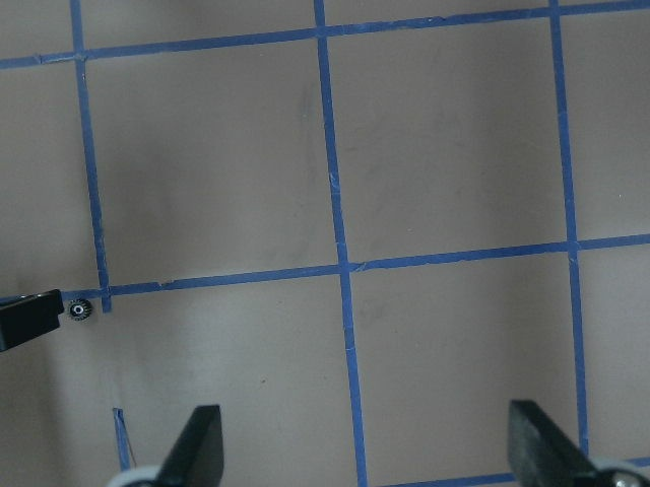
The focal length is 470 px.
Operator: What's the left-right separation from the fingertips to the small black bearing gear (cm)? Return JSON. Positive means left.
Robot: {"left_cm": 26.5}
